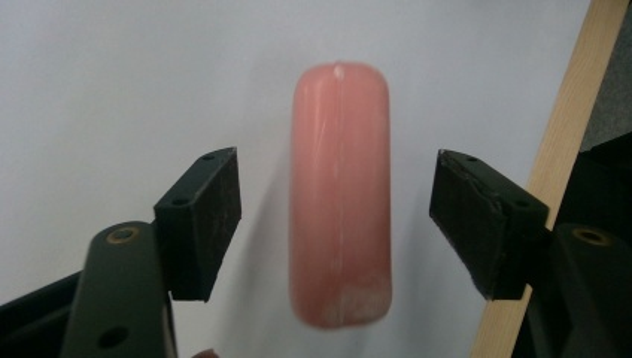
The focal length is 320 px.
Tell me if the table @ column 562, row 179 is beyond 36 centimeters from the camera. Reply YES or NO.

NO

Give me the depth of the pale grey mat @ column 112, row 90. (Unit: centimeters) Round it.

Approximately 14 centimeters

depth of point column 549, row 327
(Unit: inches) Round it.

Approximately 3 inches

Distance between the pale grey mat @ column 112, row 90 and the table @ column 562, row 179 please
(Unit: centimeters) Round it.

Approximately 22 centimeters

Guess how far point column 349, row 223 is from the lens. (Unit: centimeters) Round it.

Approximately 9 centimeters

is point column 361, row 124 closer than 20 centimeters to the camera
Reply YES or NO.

YES

